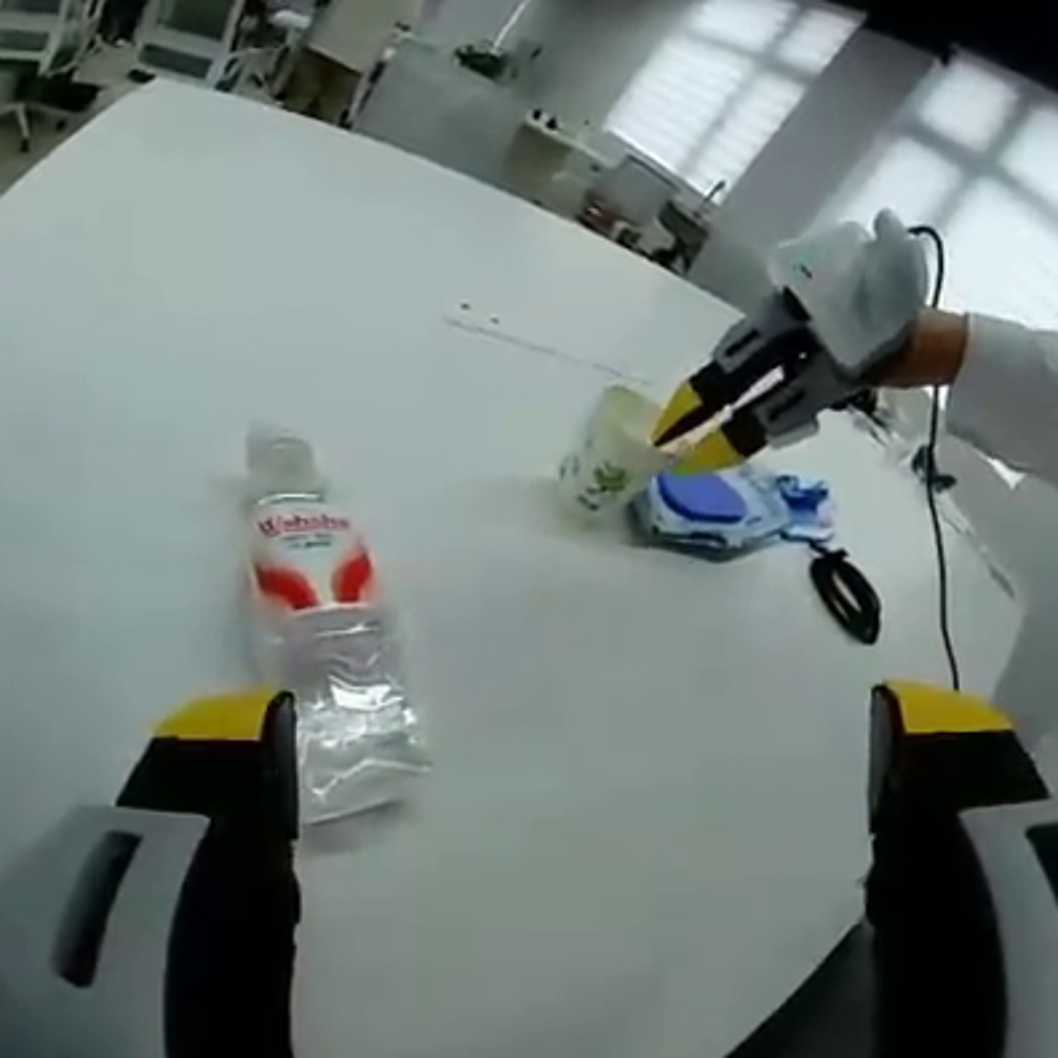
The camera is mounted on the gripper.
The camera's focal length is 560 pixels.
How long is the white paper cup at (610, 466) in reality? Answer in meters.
0.092
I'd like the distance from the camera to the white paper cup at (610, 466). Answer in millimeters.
365
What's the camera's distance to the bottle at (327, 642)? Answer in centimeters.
17.0
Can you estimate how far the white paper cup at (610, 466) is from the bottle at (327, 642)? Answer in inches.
9.0
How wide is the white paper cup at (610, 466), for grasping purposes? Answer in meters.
0.053
